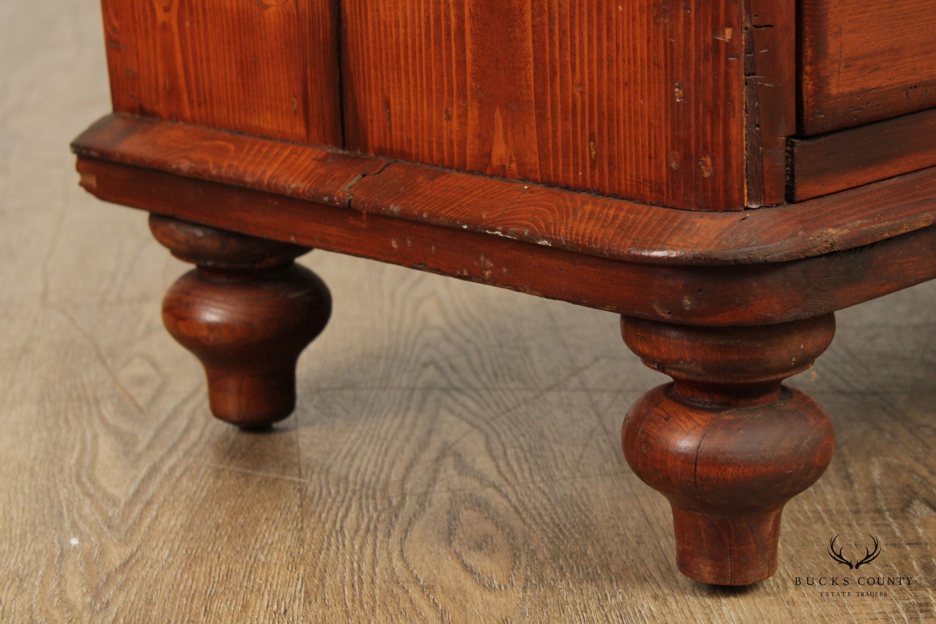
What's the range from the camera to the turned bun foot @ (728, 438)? That's 0.841 m.
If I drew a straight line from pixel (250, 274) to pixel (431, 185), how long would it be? Close to 0.214 m.
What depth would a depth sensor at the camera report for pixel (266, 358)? Estimated at 1.083 m.
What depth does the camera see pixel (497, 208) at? Its depth is about 0.857 m.
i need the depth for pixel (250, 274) It's 1.069 m away.
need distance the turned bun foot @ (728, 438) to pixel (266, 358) Looks like 0.344 m.
